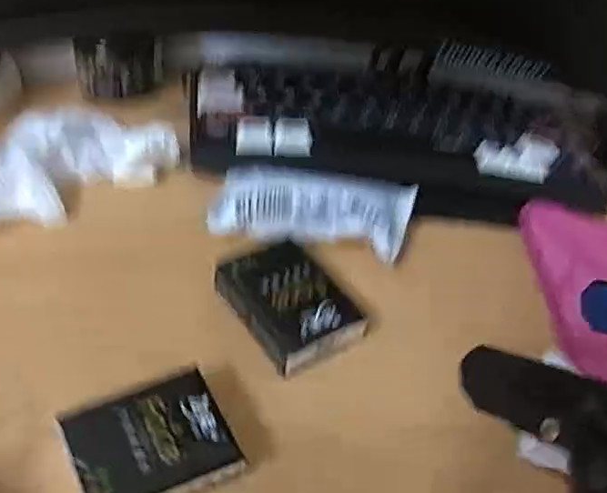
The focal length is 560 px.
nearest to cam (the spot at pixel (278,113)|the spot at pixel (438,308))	The spot at pixel (438,308)
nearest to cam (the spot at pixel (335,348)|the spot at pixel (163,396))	The spot at pixel (163,396)
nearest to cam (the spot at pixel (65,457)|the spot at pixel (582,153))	The spot at pixel (65,457)
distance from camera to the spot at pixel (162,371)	9.4 inches
